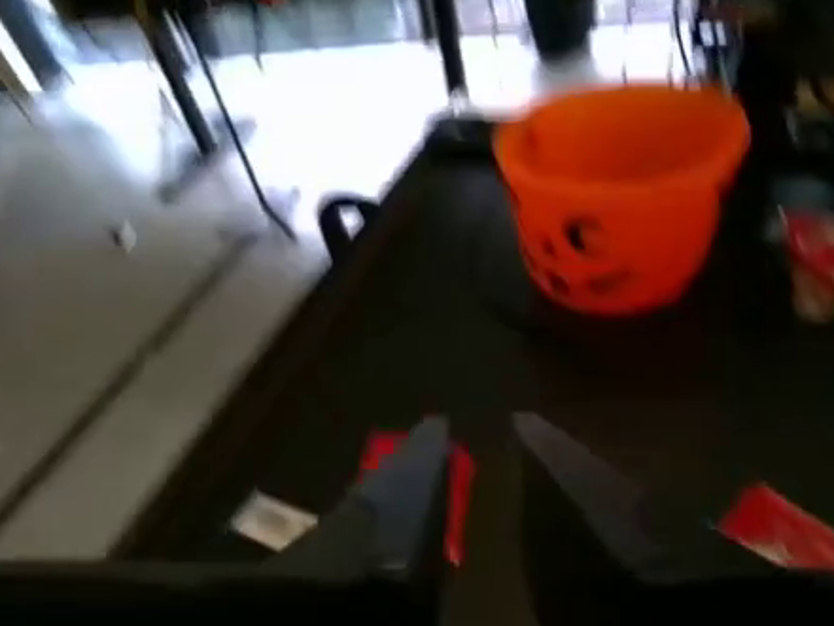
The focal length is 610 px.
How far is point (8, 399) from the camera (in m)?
2.024
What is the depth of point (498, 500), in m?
0.408
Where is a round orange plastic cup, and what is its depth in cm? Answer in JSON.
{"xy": [621, 157], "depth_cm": 53.7}
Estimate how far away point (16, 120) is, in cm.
407.8
